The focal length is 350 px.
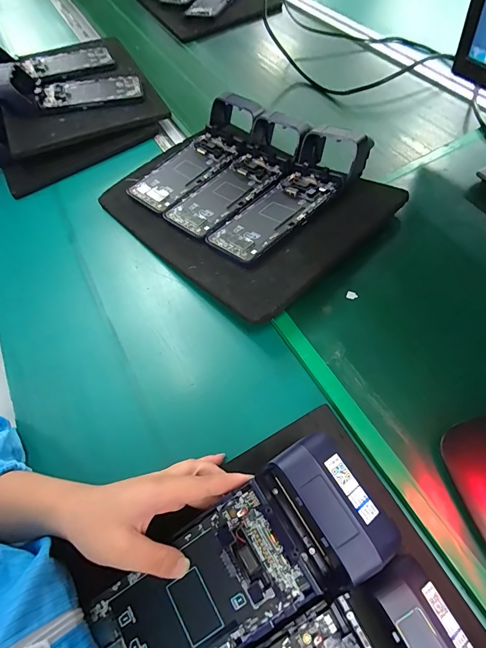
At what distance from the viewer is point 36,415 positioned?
370 millimetres

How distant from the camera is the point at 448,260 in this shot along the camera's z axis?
1.259ft

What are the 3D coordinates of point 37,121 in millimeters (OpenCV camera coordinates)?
(-319, -315, 561)

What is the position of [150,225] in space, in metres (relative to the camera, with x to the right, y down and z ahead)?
(-0.119, -0.126, 0.456)

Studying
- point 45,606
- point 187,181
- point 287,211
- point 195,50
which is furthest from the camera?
point 195,50

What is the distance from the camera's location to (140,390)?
14.61 inches

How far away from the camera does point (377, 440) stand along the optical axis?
0.28m

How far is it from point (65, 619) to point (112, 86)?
701 mm

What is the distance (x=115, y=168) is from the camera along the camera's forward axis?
1.805 ft

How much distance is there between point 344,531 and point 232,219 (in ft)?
1.11

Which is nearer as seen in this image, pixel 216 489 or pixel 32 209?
pixel 216 489

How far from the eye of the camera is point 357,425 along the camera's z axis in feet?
0.97

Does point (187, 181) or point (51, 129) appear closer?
point (187, 181)

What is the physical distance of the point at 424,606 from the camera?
0.641 ft

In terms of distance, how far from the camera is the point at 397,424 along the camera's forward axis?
0.955ft

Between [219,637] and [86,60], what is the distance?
844 millimetres

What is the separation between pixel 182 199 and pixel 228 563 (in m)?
0.40

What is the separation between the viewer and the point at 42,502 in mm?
262

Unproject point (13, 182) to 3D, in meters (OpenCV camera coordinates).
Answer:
(-0.369, -0.228, 0.580)

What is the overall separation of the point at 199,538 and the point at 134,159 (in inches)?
21.31

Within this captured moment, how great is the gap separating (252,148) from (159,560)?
48.0 centimetres

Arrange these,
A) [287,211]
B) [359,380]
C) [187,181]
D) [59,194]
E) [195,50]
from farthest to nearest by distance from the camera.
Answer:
[195,50] → [59,194] → [187,181] → [287,211] → [359,380]
